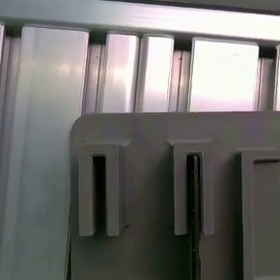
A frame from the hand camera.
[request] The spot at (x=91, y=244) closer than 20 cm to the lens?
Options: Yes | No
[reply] Yes
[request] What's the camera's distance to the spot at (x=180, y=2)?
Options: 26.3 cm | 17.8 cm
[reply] 17.8 cm
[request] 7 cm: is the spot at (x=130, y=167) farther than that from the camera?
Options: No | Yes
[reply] Yes
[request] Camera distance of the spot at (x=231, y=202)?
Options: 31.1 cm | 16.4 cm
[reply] 16.4 cm
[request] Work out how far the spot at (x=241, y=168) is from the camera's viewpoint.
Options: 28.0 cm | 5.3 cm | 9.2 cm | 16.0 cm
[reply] 16.0 cm
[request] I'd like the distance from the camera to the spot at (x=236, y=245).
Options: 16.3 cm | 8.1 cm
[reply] 16.3 cm
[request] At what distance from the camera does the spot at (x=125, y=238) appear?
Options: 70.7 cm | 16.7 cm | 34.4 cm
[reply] 16.7 cm
